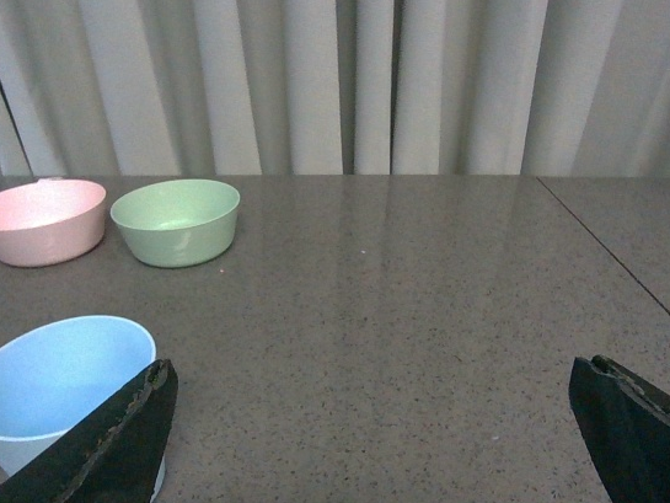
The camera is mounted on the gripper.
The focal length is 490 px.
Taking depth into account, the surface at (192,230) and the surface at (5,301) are 6.4 in apart.
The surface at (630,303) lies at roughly 15.5 in from the camera.
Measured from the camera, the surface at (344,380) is 12.4 in away.
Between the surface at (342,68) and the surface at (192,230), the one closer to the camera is the surface at (192,230).
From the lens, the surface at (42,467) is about 2.6 in away.
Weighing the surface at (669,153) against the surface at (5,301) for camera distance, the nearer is the surface at (5,301).
